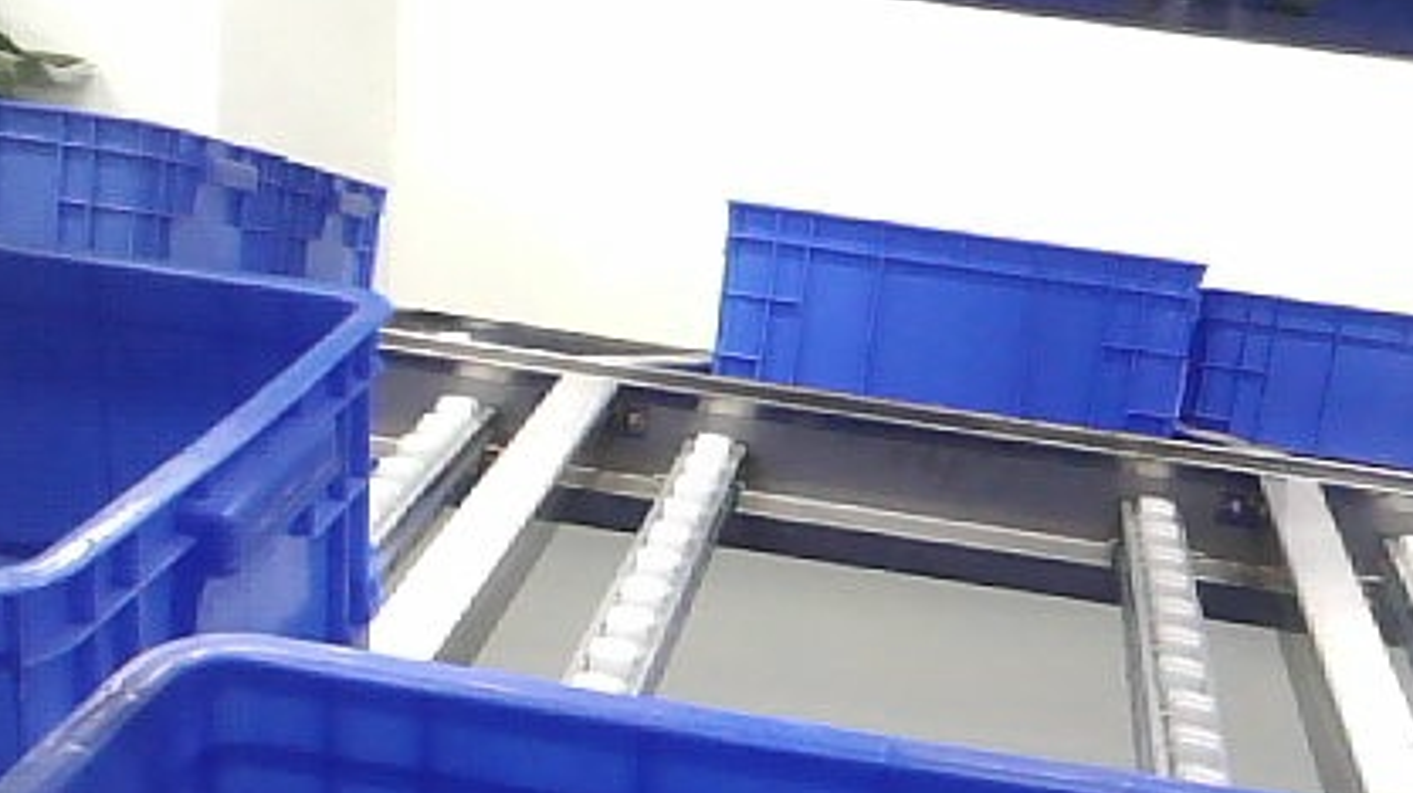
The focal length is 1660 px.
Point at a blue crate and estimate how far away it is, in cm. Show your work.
Location: (947, 320)
Edges: (727, 289), (1190, 352)
Span in pixels = √((1190 - 727)² + (352 - 289)²) = 467 px
Real span ≈ 39.0 cm
Distance = focal length × real span / span in pixels = 1660 × 39.0 / 467 = 138.6 cm
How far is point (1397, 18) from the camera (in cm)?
209.1
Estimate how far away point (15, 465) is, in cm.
80.7
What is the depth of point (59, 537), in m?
0.817
